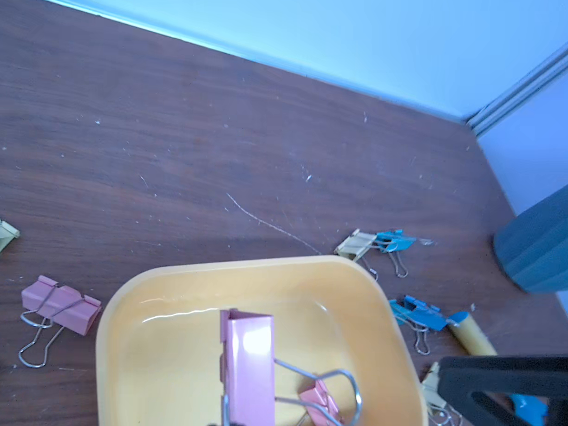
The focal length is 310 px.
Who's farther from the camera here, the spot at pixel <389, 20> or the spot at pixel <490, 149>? The spot at pixel <490, 149>
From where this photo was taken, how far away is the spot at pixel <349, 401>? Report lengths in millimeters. 303mm
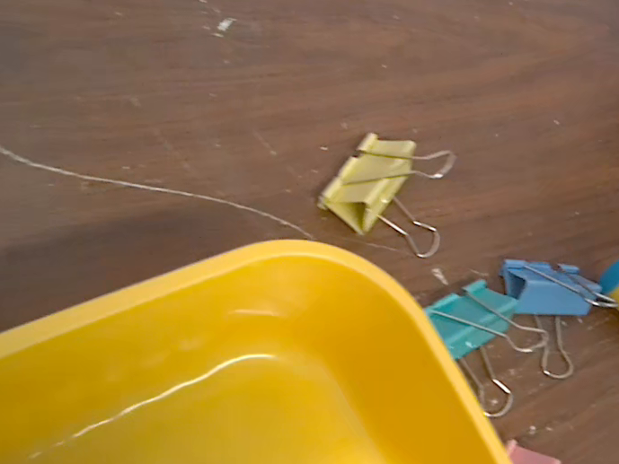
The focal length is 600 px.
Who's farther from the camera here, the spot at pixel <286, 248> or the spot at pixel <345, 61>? The spot at pixel <345, 61>
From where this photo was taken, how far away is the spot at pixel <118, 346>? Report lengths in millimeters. 192mm
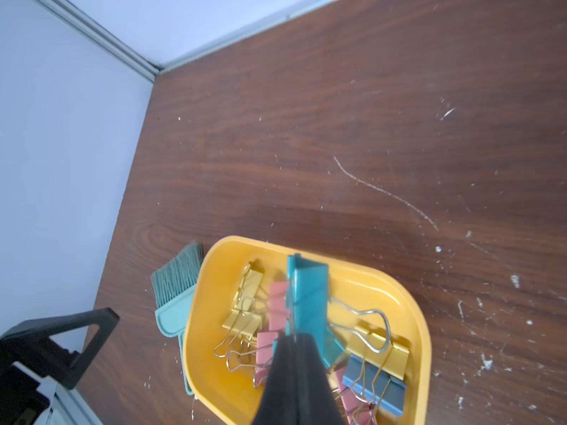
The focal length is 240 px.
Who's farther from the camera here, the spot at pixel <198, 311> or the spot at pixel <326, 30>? The spot at pixel <326, 30>
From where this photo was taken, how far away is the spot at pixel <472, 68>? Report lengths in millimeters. 254mm
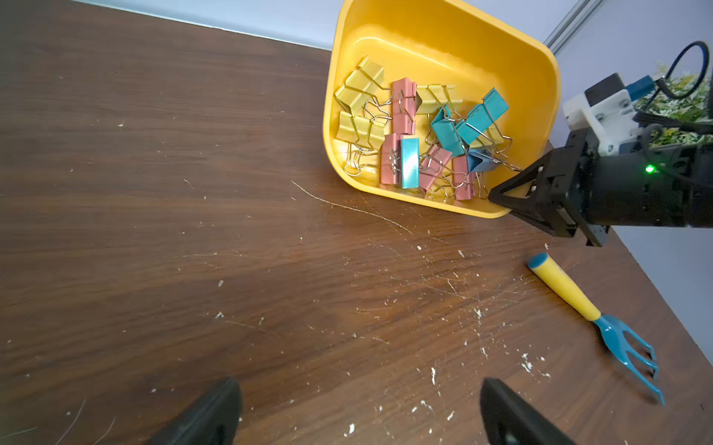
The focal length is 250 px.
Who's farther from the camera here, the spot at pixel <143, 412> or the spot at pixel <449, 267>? The spot at pixel <449, 267>
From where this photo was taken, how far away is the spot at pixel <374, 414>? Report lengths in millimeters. 194mm
